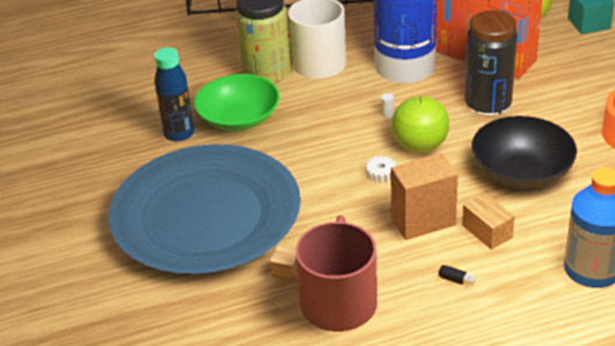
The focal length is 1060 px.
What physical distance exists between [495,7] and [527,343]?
519 millimetres

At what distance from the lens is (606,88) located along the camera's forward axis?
58.14 inches

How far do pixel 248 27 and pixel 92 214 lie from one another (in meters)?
0.342

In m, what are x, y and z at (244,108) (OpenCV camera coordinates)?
(-0.089, -0.090, 1.481)

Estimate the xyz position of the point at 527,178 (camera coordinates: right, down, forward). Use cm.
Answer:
(27.6, 0.7, 133.5)

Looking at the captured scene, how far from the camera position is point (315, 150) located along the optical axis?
140.8cm

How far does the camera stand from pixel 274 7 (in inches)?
57.19

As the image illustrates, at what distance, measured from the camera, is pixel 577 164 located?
135.7cm

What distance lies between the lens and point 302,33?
149.2 centimetres

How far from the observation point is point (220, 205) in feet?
4.357

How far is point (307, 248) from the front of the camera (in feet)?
3.865

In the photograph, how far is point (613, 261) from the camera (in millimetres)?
1168

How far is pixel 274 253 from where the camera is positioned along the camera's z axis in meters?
1.225

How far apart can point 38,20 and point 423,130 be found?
710 mm

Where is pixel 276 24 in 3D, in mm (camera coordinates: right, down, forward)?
(-42, -206, 1465)
